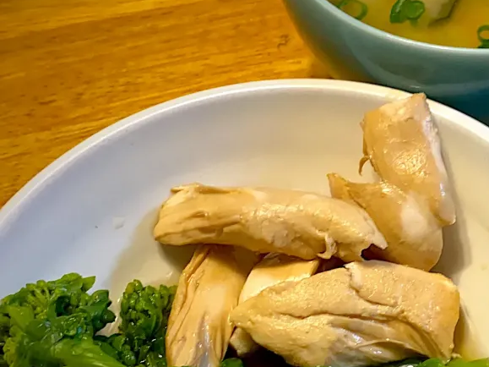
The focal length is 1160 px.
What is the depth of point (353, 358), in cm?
32.6
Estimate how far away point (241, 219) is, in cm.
33.2
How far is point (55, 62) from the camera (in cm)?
43.4
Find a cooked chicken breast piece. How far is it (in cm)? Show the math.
Position in the image: (266, 222)
Edge pixels: (160, 212), (381, 234)
Apparent span = sqrt((381 - 160)^2 + (234 - 212)^2) = 222 px
Real span: about 6.4 cm
Distance = focal length * real span / apparent span = 1160 * 6.4 / 222 = 33.4 cm
